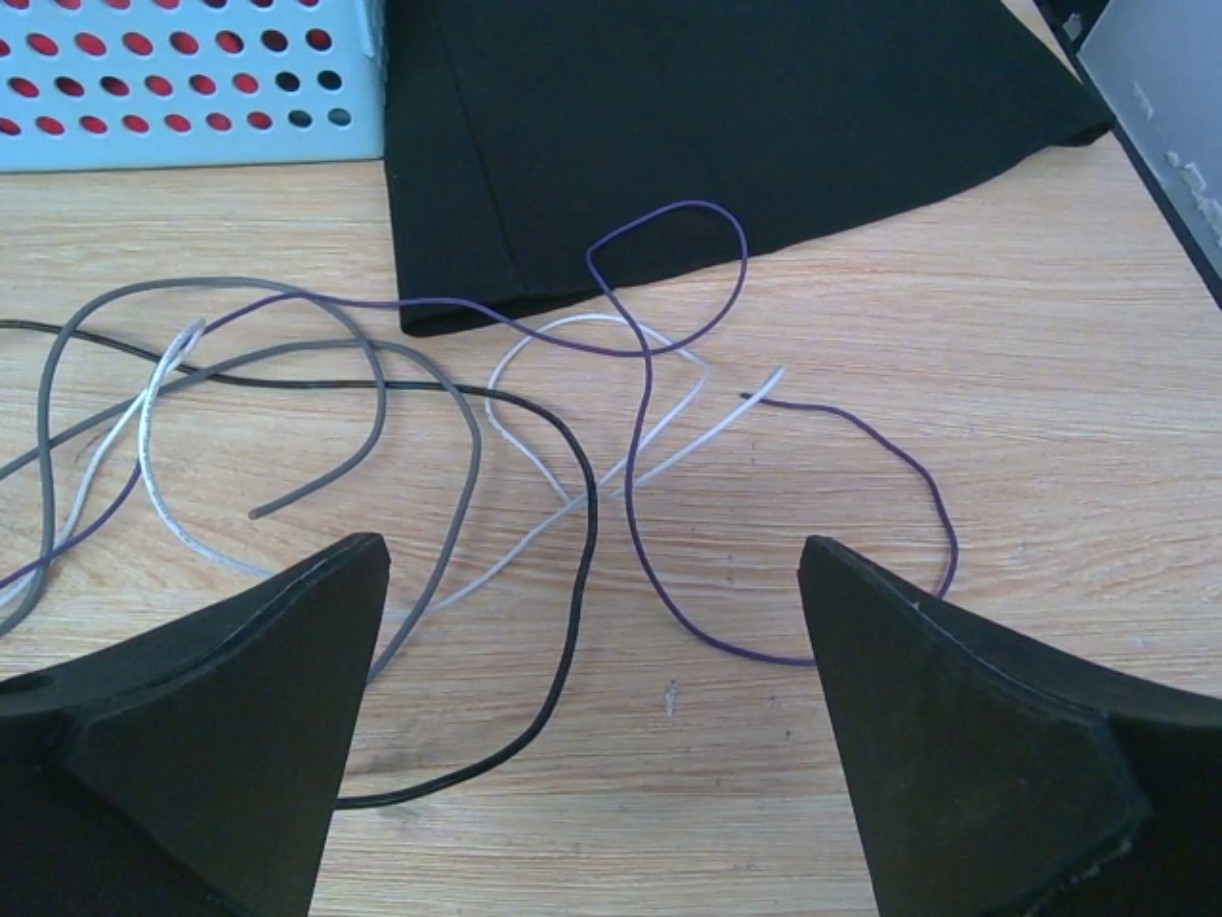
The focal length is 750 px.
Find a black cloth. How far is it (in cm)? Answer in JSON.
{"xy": [545, 123], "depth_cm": 28.1}
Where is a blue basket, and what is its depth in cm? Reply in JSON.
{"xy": [111, 85], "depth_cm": 26.5}
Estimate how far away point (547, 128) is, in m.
0.28
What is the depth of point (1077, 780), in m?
0.06
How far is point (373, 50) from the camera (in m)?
0.27
